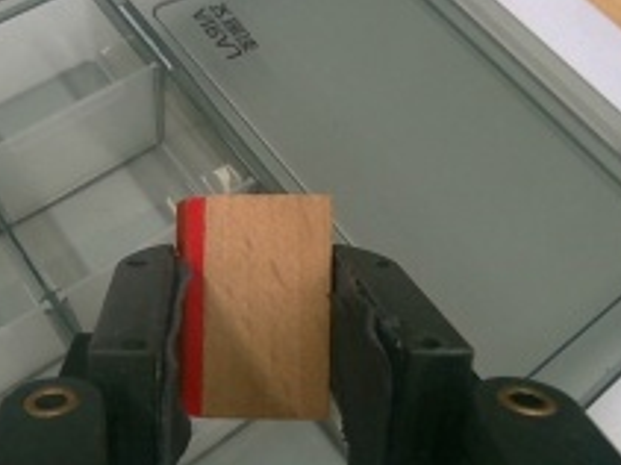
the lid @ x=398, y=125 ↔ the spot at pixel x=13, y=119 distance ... 138mm.
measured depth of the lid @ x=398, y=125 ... 238mm.
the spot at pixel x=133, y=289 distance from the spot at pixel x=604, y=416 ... 179mm.
